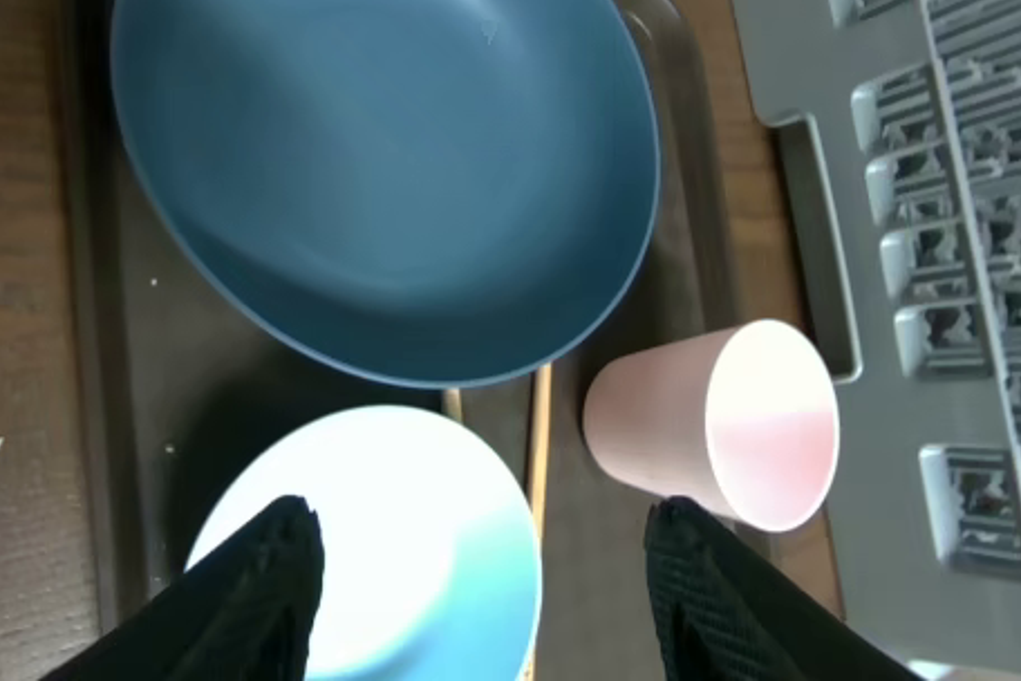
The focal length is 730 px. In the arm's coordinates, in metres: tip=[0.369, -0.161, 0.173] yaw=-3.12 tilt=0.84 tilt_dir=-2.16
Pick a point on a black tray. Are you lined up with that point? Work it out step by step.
Black tray: pixel (198, 388)
Going straight down, the gripper lands at: (191, 468)
Offset right in the picture ≈ 0.000 m
Offset up in the picture ≈ 0.027 m
Picture right, in the arm's axes = (cos(yaw), sin(yaw)) = (cos(-3.12), sin(-3.12)) = (-1.000, -0.022)
Picture up, in the arm's axes = (-sin(yaw), cos(yaw)) = (0.022, -1.000)
Move = offset right × picture right + offset up × picture up = 0.000 × (-1.000, -0.022) + 0.027 × (0.022, -1.000) = (0.001, -0.027) m
Goal = tip + move = (0.369, -0.161) + (0.001, -0.027) = (0.370, -0.188) m
Distance to move = √(0.001² + (-0.027)²) = 0.027 m
Lined up (within 0.02 m)? 0.027 ≥ 0.02, so no
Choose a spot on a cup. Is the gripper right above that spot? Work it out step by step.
Cup: pixel (701, 426)
Going straight down, the gripper lands at: (191, 468)
Offset right in the picture ≈ 0.149 m
Offset up in the picture ≈ 0.015 m
Picture right, in the arm's axes = (cos(yaw), sin(yaw)) = (cos(-3.12), sin(-3.12)) = (-1.000, -0.022)
Picture up, in the arm's axes = (-sin(yaw), cos(yaw)) = (0.022, -1.000)
Move = offset right × picture right + offset up × picture up = 0.149 × (-1.000, -0.022) + 0.015 × (0.022, -1.000) = (-0.149, -0.018) m
Goal = tip + move = (0.369, -0.161) + (-0.149, -0.018) = (0.220, -0.179) m
Distance to move = √((-0.149)² + (-0.018)²) = 0.150 m
Lined up (within 0.02 m)? 0.150 ≥ 0.02, so no
